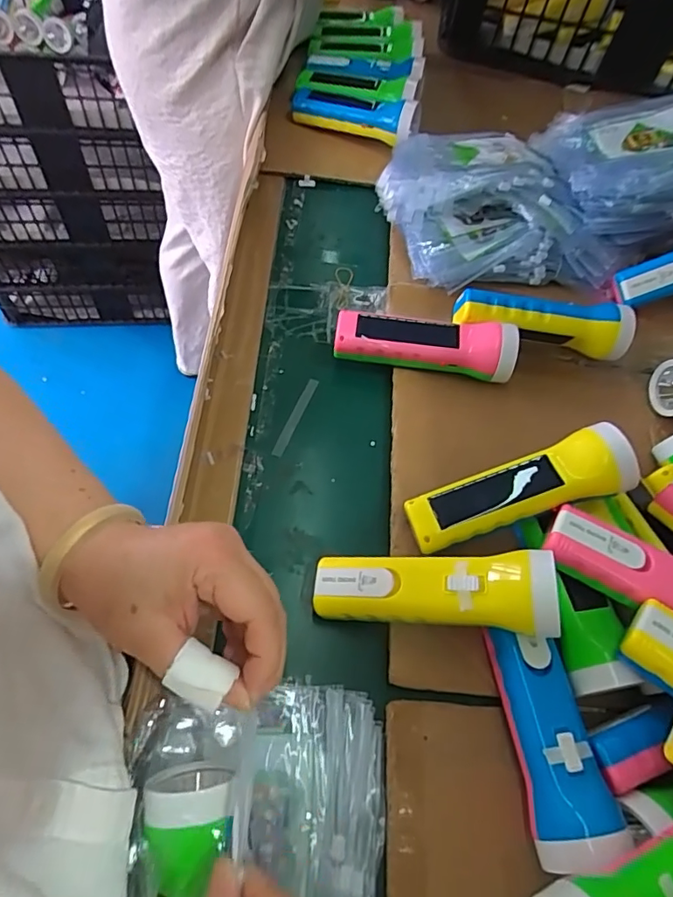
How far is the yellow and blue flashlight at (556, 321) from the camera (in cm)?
49.0
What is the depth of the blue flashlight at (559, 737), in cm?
32.5
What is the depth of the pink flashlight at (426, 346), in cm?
48.1
